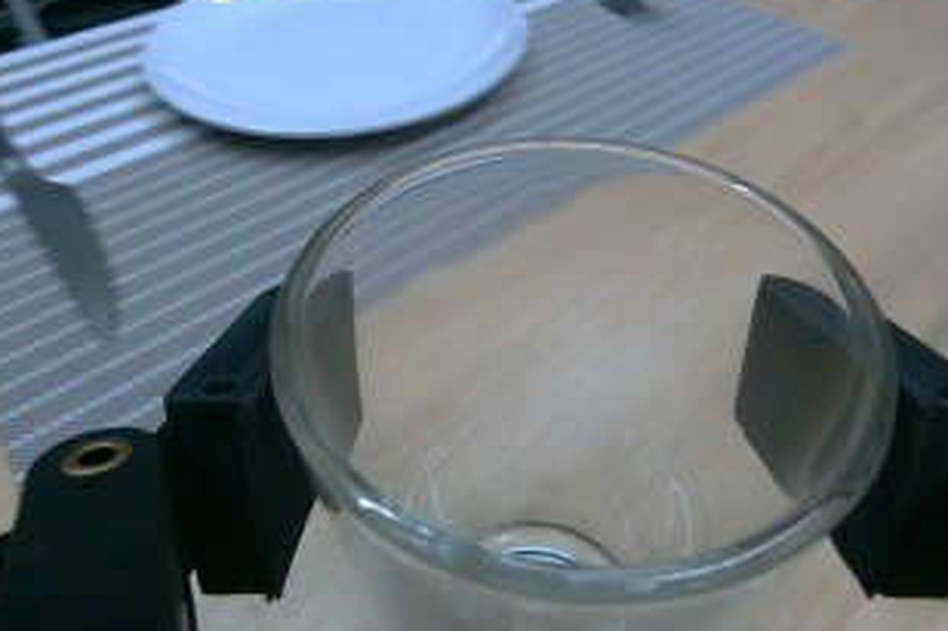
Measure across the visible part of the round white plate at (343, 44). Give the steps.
Physical size ≈ 19.7 cm
Edge pixels: (142, 64), (526, 29)
Size in the image = √((526 − 142)² + (64 − 29)²) = 386 px
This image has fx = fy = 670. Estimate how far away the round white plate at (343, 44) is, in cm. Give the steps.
Depth = focal length × physical size / size in the image = 670 × 19.7 / 386 = 34.2 cm
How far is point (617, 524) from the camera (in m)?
0.148
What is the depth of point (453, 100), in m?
0.317
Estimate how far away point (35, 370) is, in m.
0.228
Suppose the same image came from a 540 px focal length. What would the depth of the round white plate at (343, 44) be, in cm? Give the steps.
Depth = focal length × physical size / size in the image = 540 × 19.7 / 386 = 27.6 cm
